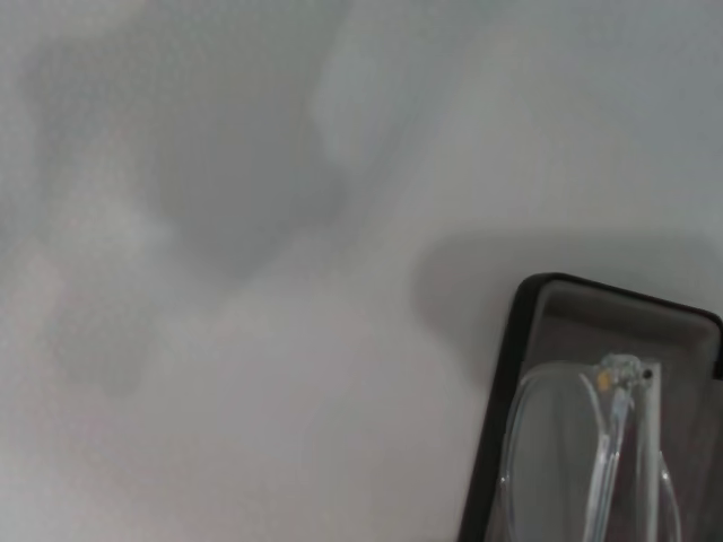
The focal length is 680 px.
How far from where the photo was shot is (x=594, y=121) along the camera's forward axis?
23.5 cm

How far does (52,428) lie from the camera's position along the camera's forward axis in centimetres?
19.9

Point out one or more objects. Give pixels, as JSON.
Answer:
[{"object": "black glasses case", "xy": [517, 370]}]

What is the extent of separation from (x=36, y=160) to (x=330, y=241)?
87mm

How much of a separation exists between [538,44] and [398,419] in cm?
13.2

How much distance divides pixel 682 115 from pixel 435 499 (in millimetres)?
158

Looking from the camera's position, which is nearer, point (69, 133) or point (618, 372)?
point (69, 133)

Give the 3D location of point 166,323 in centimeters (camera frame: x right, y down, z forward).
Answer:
(-6.0, 1.5, 20.5)

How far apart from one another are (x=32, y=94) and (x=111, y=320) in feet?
0.222

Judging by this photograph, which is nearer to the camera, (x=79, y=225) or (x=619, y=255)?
(x=79, y=225)

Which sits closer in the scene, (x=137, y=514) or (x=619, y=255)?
(x=137, y=514)

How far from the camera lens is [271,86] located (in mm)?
210

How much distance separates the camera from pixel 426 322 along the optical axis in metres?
0.223

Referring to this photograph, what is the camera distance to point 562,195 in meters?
0.233

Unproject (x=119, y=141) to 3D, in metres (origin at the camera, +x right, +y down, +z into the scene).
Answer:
(-0.073, -0.038, 0.201)

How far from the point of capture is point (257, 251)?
210 mm

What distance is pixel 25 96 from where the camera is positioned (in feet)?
0.639

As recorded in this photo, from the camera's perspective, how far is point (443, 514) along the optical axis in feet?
0.740
